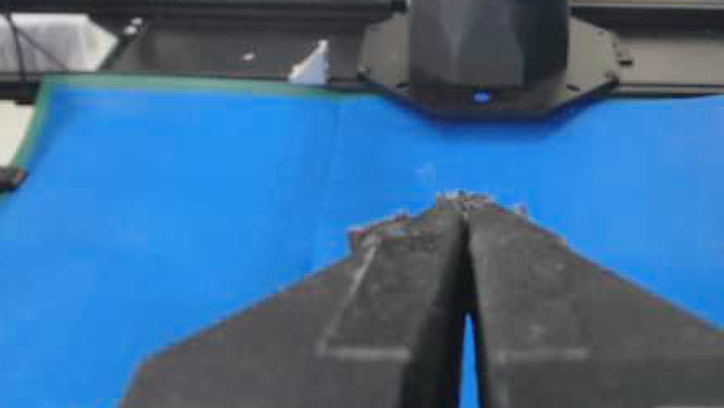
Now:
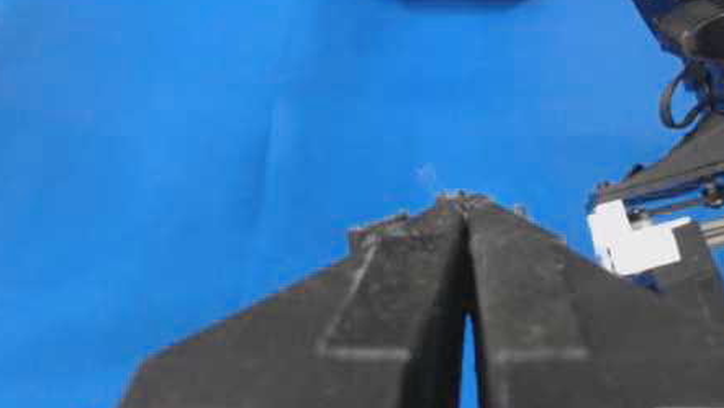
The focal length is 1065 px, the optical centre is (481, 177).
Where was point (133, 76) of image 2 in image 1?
[184, 198]
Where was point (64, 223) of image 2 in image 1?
[116, 337]
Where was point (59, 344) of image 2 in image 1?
out of view
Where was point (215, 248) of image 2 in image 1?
hidden
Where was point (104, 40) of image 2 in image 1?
[157, 164]
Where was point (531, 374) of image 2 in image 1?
on the gripper
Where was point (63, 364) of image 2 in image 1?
out of view
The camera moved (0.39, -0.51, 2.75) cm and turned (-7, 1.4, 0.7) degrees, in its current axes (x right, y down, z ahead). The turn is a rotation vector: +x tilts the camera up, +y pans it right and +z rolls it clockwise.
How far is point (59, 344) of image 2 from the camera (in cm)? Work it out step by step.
Match in image 1: out of view, so can't triangulate
Estimated depth: about 48.1 cm
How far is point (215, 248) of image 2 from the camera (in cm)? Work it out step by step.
Match in image 1: hidden, so can't triangulate
Estimated depth: about 53.4 cm
